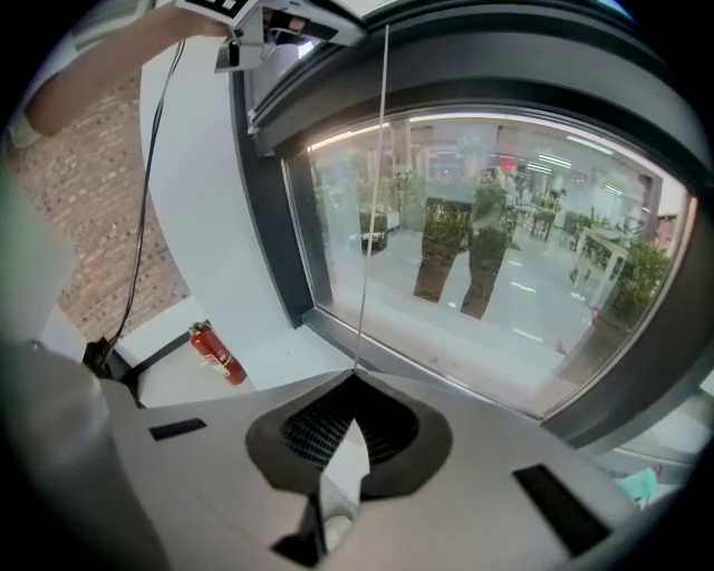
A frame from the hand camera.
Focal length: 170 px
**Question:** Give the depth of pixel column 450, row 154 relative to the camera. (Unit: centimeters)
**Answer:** 22.0 cm from the camera.

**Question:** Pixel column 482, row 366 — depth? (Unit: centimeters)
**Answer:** Estimated at 35.7 cm.

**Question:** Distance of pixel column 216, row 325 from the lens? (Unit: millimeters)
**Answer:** About 451 mm.

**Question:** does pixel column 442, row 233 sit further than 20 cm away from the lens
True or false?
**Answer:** True

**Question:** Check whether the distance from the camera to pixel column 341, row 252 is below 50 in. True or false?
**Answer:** True

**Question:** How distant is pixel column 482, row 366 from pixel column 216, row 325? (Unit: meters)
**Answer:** approx 0.790 m

